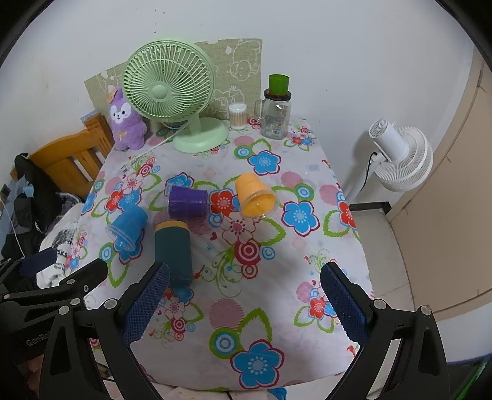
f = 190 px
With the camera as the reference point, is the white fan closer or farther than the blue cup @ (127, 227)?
farther
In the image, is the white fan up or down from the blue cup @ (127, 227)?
up
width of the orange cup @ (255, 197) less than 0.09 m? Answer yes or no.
yes
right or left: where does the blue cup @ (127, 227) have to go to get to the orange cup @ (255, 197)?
right
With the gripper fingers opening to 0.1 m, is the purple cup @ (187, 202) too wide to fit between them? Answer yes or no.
no
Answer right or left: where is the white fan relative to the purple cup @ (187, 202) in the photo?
right
